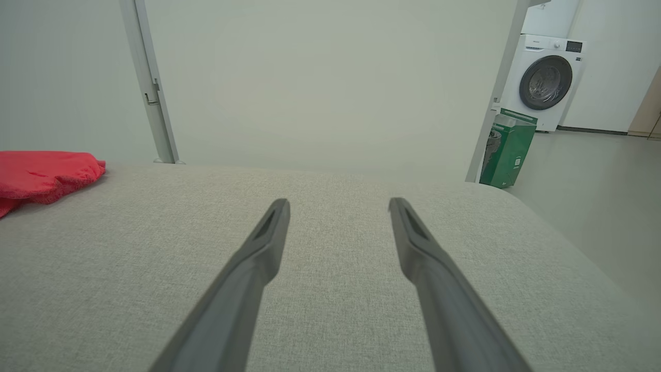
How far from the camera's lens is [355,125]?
28.31 inches

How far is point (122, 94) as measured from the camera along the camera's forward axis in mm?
719

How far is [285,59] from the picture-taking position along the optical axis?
0.656 meters

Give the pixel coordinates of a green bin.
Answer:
(508,155)

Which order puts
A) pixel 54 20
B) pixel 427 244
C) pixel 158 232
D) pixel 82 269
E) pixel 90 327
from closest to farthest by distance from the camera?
pixel 427 244
pixel 90 327
pixel 82 269
pixel 158 232
pixel 54 20

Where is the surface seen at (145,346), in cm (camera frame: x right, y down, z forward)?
(-14.5, 12.6, 19.4)

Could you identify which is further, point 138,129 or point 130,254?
point 138,129

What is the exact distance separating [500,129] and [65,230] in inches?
61.34

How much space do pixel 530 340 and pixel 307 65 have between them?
2.201 feet

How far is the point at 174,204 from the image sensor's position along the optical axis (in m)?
0.350

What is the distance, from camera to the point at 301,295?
0.775 ft

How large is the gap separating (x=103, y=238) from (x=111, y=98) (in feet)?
2.180

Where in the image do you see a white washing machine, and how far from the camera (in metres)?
(545, 79), 2.437 metres

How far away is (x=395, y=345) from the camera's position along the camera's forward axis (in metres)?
0.203

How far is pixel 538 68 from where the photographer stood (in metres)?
2.391

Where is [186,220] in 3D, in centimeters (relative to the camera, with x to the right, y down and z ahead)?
(-18.0, 4.3, 31.8)

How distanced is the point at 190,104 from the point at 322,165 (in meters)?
0.420

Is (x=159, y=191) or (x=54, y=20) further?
(x=54, y=20)

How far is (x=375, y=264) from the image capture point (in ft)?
0.894
